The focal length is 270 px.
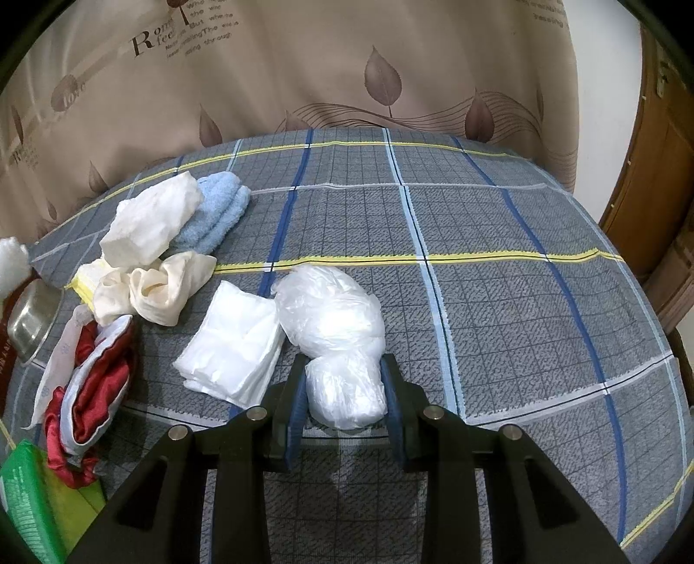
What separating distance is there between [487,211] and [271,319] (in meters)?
0.197

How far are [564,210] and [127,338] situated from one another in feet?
1.249

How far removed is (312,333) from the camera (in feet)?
0.332

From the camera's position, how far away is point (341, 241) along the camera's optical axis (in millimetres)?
188

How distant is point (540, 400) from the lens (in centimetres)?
10.0

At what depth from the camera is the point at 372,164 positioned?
0.271 metres

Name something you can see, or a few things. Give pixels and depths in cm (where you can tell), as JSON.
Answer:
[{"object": "wooden door", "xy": [659, 173]}, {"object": "light blue towel", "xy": [215, 213], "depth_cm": 18.9}, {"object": "round table", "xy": [520, 303], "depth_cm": 14.0}, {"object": "green packet", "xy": [31, 498]}, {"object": "cream cloth", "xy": [160, 288], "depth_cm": 12.8}, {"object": "beige leaf-print curtain", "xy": [303, 65]}]

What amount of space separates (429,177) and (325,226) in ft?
0.432

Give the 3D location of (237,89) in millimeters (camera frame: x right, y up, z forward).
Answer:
(-151, 284, 267)

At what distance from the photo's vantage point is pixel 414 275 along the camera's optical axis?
0.162 metres

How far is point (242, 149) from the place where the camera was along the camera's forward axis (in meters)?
0.313

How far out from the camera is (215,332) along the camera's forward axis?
4.93 inches

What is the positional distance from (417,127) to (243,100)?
0.257 metres

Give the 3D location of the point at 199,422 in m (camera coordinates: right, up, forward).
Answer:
(-0.073, -0.064, 0.108)

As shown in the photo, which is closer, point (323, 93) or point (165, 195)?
point (165, 195)

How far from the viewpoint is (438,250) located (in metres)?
0.176

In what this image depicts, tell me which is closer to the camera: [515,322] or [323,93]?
[515,322]

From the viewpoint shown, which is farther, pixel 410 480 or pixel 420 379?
pixel 420 379
